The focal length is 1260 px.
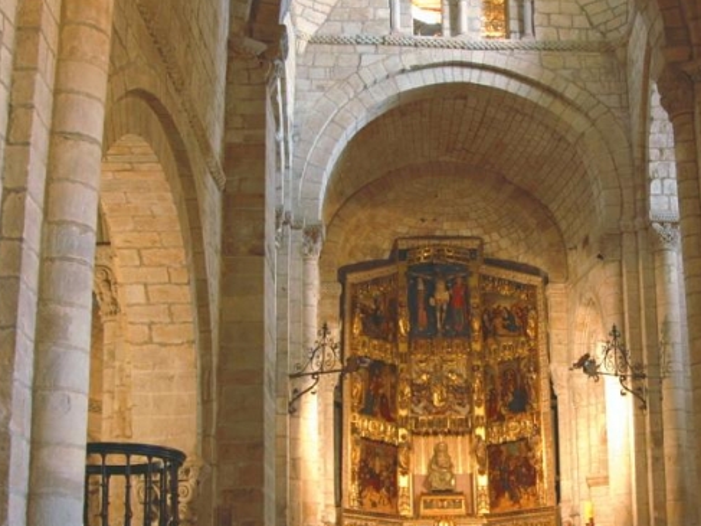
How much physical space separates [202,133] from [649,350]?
10.1m

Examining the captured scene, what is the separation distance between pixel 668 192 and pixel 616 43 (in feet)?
11.0

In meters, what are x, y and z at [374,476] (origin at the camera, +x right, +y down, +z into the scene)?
(0.50, 4.35, 25.56)

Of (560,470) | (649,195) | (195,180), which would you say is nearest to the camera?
(195,180)

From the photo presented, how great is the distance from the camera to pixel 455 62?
75.0 feet

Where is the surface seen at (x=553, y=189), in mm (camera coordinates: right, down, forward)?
(4188, -1520, 25789)

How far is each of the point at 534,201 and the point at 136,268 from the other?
16272 mm

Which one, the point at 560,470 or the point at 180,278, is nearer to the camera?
the point at 180,278

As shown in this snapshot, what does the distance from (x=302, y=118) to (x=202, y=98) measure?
9.77m

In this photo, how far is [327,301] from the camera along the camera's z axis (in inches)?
1054

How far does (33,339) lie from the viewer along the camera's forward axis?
7559 millimetres

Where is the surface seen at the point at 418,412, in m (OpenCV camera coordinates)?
(1.44, 3.20, 26.72)

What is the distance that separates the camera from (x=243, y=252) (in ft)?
46.3

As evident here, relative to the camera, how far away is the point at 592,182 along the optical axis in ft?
76.8

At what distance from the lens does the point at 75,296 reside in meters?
7.81

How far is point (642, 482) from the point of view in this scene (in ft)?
66.4

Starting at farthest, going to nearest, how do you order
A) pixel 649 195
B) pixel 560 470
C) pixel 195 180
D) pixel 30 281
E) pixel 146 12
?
pixel 560 470 > pixel 649 195 > pixel 195 180 > pixel 146 12 > pixel 30 281

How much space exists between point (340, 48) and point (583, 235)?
6.26 meters

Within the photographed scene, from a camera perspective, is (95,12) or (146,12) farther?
(146,12)

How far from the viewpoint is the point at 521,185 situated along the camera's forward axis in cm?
2688

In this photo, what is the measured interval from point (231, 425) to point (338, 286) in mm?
13166

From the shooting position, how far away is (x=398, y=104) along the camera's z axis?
2318 centimetres

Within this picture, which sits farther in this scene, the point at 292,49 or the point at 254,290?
the point at 292,49
